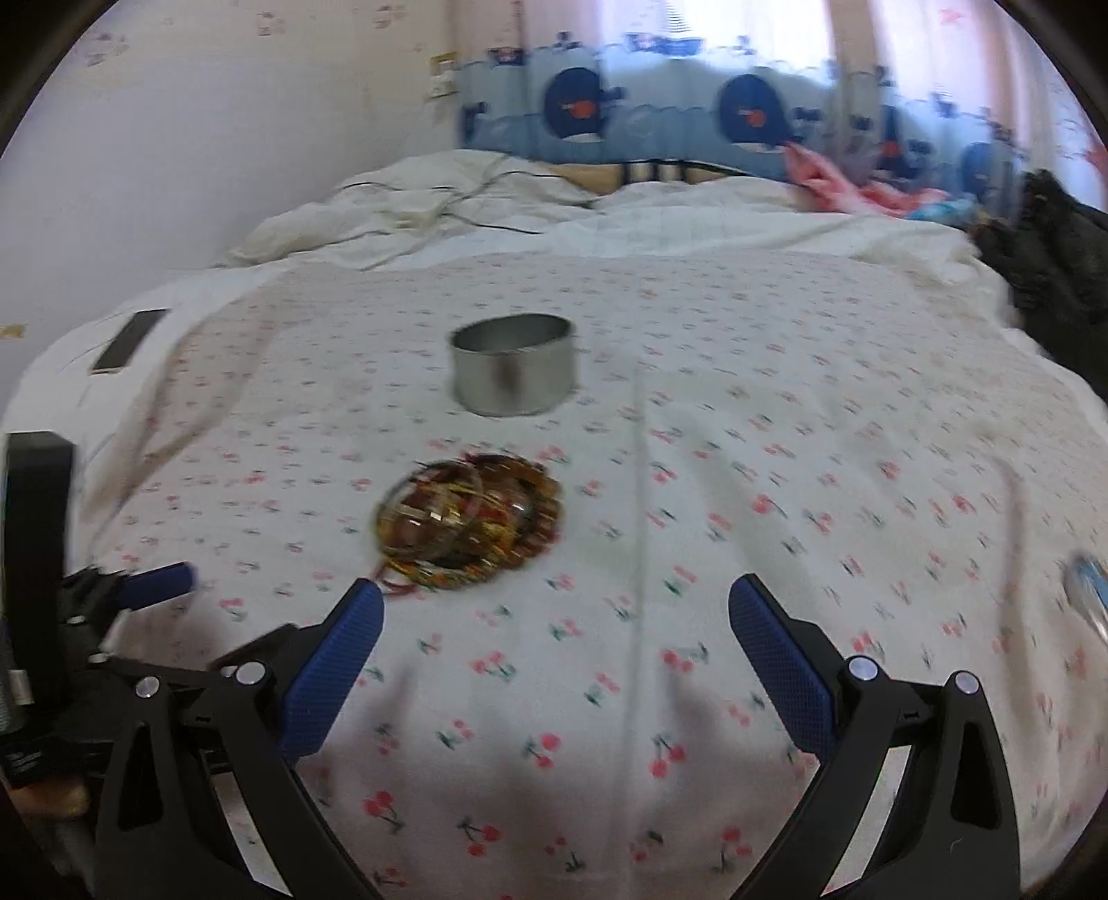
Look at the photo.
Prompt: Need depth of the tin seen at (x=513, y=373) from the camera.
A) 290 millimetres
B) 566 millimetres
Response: A) 290 millimetres

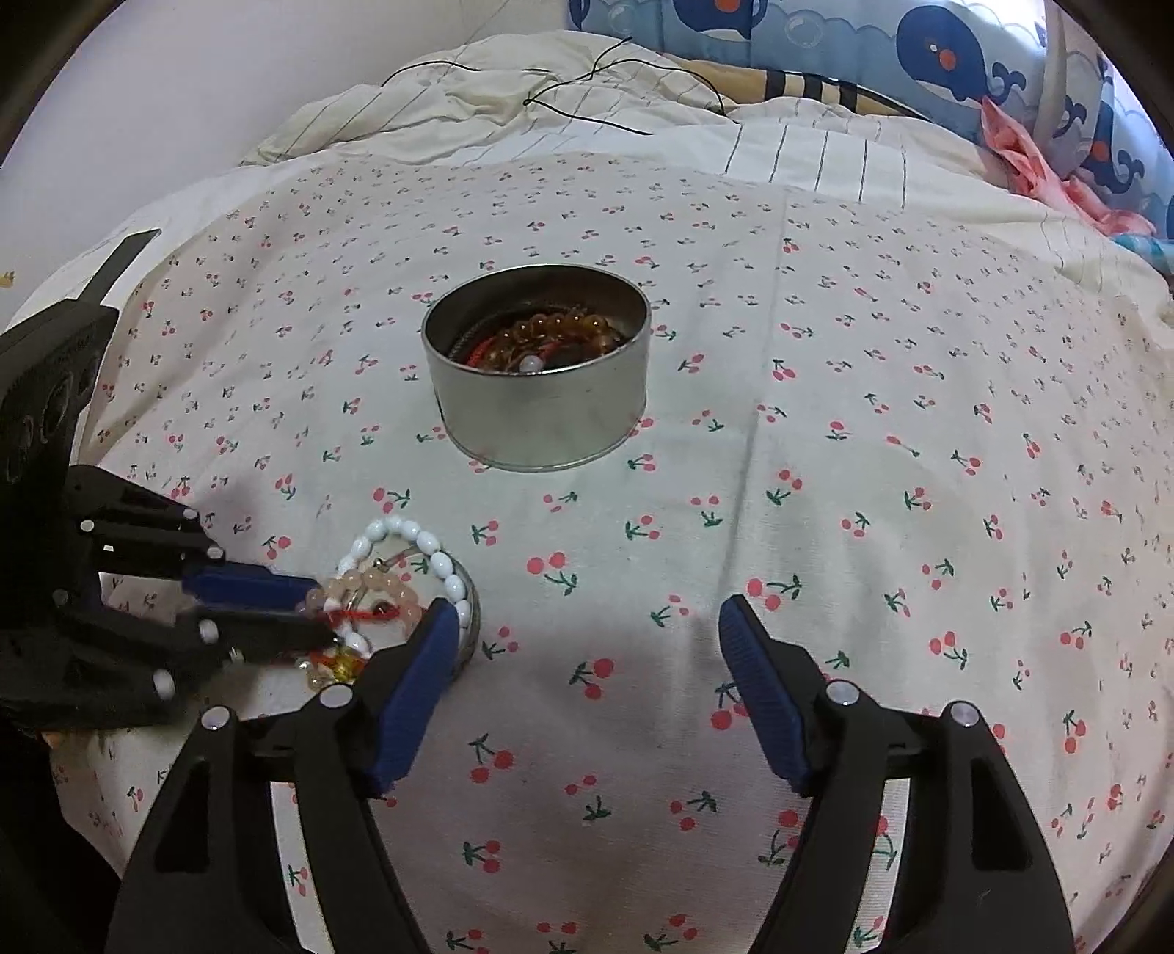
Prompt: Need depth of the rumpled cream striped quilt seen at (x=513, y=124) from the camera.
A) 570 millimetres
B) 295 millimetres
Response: A) 570 millimetres

